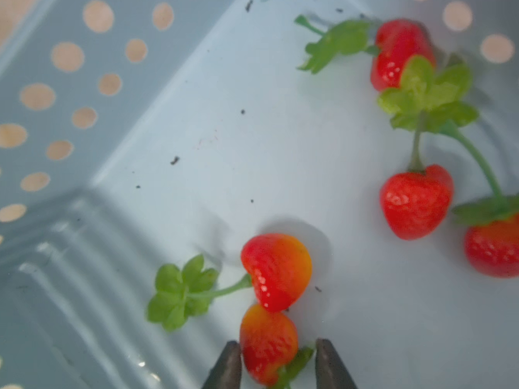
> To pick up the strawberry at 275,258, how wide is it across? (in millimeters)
approximately 22 mm
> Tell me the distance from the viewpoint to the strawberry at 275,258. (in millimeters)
approximately 91 mm
